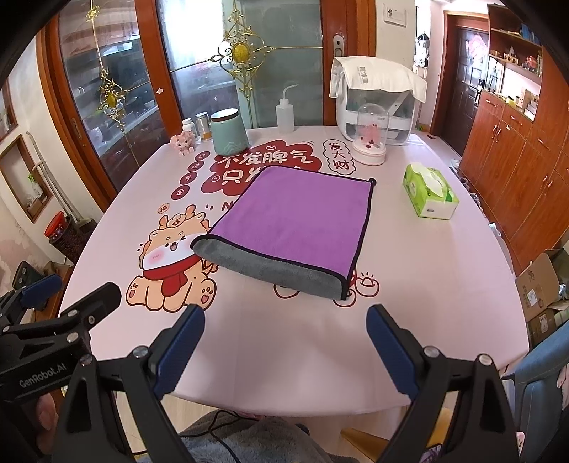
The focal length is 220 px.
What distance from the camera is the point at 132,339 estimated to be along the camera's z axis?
11.71 inches

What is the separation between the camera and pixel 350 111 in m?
0.56

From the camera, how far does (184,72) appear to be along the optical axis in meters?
0.59

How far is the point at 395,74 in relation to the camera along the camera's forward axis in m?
0.44

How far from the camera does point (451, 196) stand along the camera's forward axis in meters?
0.38

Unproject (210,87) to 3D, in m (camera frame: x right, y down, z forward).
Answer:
(-0.296, -0.630, 0.663)

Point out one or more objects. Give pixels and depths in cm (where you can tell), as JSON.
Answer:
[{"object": "glass dome ornament", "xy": [370, 137]}, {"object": "cloth", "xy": [379, 77], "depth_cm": 45.3}, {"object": "purple towel", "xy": [295, 217], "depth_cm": 44.3}, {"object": "green tissue pack", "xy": [430, 194], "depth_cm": 38.3}]

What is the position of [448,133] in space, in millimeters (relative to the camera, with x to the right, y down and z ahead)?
(2387, -1634, 2182)

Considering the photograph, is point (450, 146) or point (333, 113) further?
point (450, 146)

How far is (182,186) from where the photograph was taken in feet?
1.86

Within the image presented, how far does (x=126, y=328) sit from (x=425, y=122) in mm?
3835

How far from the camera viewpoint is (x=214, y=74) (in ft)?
2.04

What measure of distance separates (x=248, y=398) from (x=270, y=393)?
0.03m

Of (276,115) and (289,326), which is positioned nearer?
(289,326)

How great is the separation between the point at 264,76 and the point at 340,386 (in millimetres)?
942

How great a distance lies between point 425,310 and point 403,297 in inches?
1.87

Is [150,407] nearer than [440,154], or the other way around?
[150,407]

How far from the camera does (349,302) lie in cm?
32.7
